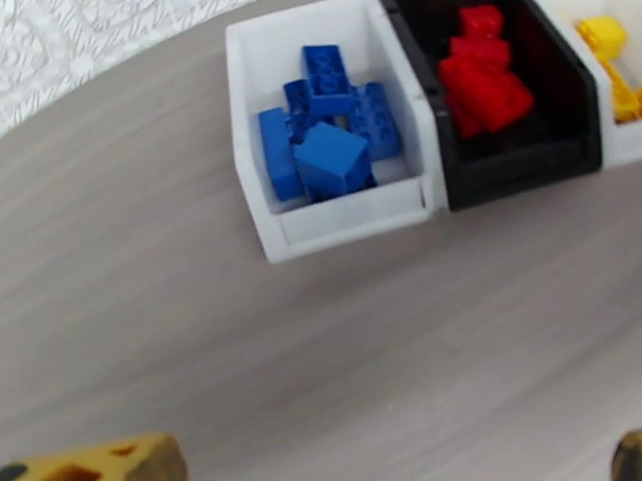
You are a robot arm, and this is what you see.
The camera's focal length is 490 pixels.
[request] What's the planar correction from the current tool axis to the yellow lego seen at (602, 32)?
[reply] Right by 195 millimeters, up by 67 millimeters.
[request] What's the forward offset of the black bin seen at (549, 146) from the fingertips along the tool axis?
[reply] 249 millimeters.
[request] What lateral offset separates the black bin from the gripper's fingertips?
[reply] Right by 107 millimeters.
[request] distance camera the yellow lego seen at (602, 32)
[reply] 390 millimeters.
